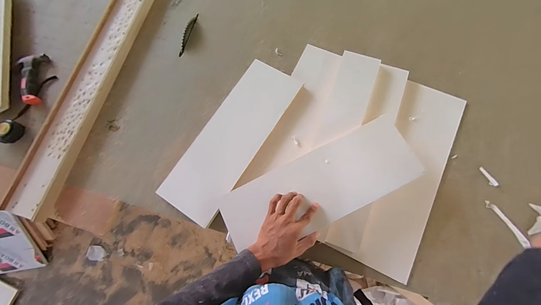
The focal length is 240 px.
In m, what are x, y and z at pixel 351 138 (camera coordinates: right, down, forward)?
(0.191, -0.033, 0.565)

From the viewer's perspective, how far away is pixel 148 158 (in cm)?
63.9

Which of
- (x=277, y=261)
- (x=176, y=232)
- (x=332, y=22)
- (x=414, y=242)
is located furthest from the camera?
(x=176, y=232)

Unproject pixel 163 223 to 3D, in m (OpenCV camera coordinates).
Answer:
(-0.600, 0.398, 1.347)

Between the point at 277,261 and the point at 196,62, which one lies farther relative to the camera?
the point at 196,62

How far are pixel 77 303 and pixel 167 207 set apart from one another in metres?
1.198

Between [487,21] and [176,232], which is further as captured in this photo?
[176,232]

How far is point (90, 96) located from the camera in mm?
668

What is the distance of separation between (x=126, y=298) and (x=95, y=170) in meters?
0.982

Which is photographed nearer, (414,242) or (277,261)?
(277,261)

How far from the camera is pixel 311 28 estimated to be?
27.87 inches

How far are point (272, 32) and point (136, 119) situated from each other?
0.463m

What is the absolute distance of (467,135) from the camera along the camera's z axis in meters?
0.605

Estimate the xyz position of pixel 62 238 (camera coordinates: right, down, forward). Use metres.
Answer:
(-1.139, 0.471, 1.317)

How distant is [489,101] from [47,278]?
2.035 m

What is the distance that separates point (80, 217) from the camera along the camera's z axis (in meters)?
0.601

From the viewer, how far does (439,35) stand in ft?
2.322

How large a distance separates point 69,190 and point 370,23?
947 millimetres

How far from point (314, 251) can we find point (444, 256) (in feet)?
0.941

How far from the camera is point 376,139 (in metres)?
0.561

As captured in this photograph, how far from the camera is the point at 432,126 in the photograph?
2.016 feet

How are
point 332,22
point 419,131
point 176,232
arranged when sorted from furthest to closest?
point 176,232 → point 332,22 → point 419,131

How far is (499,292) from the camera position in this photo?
0.357m
